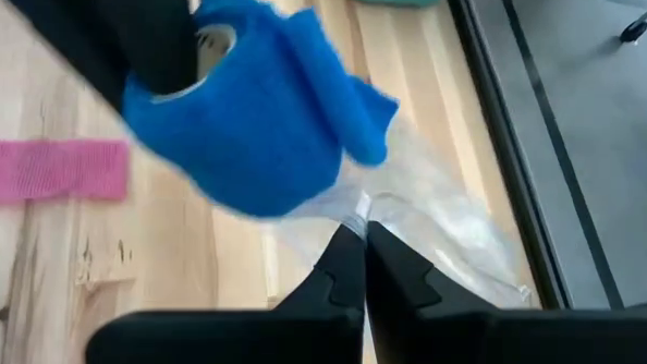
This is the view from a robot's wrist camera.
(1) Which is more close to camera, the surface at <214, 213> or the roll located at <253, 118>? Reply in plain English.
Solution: Looking at the surface at <214, 213> and the roll located at <253, 118>, the camera sits closer to the roll located at <253, 118>.
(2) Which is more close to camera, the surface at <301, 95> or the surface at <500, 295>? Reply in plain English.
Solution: Looking at the surface at <301, 95> and the surface at <500, 295>, the camera sits closer to the surface at <301, 95>.
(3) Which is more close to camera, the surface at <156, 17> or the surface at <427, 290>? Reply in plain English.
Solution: Looking at the surface at <156, 17> and the surface at <427, 290>, the camera sits closer to the surface at <427, 290>.
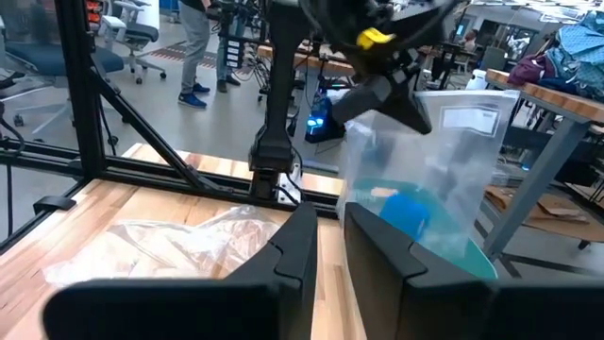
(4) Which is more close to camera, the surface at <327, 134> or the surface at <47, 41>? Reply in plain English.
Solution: Looking at the surface at <327, 134> and the surface at <47, 41>, the camera sits closer to the surface at <47, 41>.
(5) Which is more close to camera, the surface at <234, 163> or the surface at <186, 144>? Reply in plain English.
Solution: Looking at the surface at <234, 163> and the surface at <186, 144>, the camera sits closer to the surface at <234, 163>.
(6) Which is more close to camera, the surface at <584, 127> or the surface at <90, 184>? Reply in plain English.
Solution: Looking at the surface at <584, 127> and the surface at <90, 184>, the camera sits closer to the surface at <90, 184>.
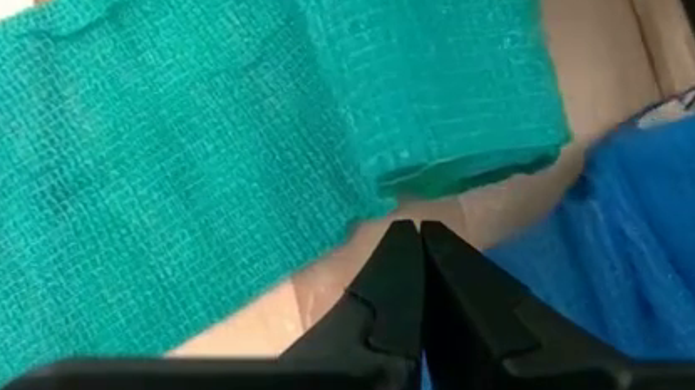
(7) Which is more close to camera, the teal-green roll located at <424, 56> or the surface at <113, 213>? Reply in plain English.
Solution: Looking at the teal-green roll located at <424, 56> and the surface at <113, 213>, the camera sits closer to the teal-green roll located at <424, 56>.
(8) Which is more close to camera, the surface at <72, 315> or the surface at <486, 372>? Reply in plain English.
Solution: Looking at the surface at <72, 315> and the surface at <486, 372>, the camera sits closer to the surface at <486, 372>.
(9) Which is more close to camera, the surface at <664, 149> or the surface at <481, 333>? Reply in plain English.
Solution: Looking at the surface at <664, 149> and the surface at <481, 333>, the camera sits closer to the surface at <481, 333>.
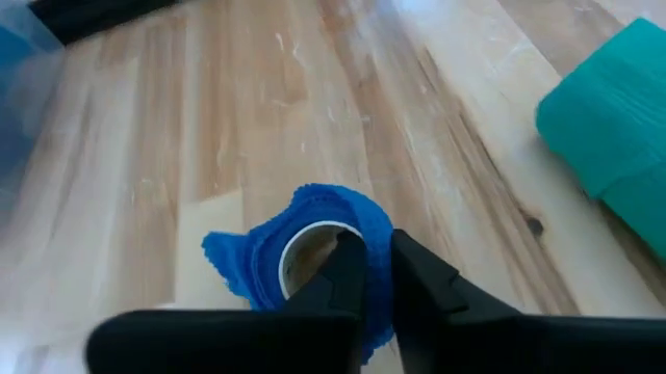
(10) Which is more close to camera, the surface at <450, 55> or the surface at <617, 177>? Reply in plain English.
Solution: Looking at the surface at <450, 55> and the surface at <617, 177>, the camera sits closer to the surface at <617, 177>.
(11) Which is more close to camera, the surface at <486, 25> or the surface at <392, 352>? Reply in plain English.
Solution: Looking at the surface at <486, 25> and the surface at <392, 352>, the camera sits closer to the surface at <392, 352>.
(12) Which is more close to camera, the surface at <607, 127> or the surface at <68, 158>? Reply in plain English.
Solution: Looking at the surface at <607, 127> and the surface at <68, 158>, the camera sits closer to the surface at <607, 127>.
